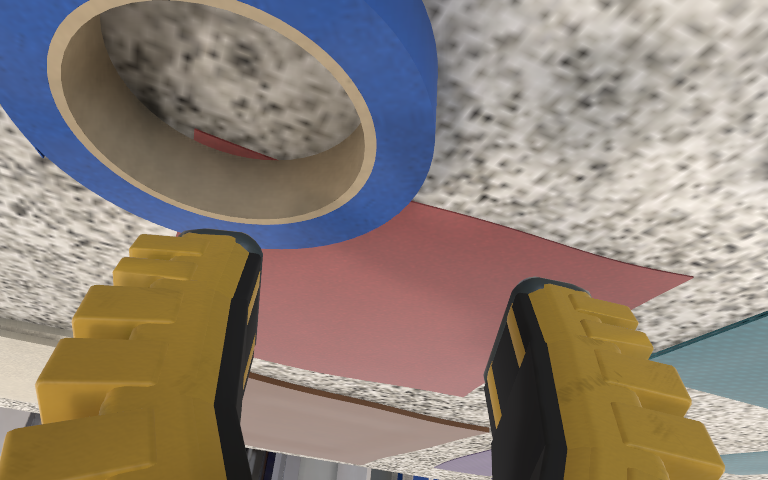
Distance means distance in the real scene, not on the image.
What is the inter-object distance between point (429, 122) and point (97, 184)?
10.4cm

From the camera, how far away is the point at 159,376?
0.242 ft

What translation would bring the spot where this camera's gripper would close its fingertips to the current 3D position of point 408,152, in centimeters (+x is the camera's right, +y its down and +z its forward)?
(0.7, -4.5, 2.3)

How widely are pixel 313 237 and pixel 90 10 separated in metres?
0.090

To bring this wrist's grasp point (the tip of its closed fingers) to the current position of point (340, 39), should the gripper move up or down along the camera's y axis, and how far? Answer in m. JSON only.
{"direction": "up", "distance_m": 0.064}

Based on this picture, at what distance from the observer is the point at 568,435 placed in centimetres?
8.0

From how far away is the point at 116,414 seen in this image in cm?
6.6

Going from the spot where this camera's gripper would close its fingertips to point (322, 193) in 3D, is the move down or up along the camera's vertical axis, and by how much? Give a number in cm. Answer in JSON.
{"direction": "up", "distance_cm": 3.6}

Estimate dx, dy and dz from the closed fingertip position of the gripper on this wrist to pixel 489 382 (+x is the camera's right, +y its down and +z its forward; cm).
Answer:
(2.5, 1.1, 0.8)

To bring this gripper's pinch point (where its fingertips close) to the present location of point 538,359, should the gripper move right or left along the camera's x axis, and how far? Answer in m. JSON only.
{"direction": "right", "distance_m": 0.029}

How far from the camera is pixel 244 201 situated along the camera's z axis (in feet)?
0.575

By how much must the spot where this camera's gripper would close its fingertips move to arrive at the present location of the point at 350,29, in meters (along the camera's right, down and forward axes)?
(-0.006, -0.065, -0.006)

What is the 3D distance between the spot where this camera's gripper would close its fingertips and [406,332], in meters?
0.190

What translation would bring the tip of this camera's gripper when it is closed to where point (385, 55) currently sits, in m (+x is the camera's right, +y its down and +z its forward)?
(0.001, -0.061, -0.002)

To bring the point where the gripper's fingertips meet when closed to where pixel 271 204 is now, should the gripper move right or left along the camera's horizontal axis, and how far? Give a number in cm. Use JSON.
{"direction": "left", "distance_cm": 3.6}

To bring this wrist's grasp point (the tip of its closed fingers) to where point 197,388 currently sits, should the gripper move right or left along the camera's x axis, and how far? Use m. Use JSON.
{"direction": "left", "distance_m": 0.025}

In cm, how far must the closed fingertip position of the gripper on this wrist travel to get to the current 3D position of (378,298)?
15.3

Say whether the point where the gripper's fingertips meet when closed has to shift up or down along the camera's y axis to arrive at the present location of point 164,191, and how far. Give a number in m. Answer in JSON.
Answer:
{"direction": "up", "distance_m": 0.037}

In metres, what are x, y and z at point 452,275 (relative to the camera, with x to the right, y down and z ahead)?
(0.031, 0.016, 0.243)

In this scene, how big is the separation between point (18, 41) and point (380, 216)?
0.100 meters
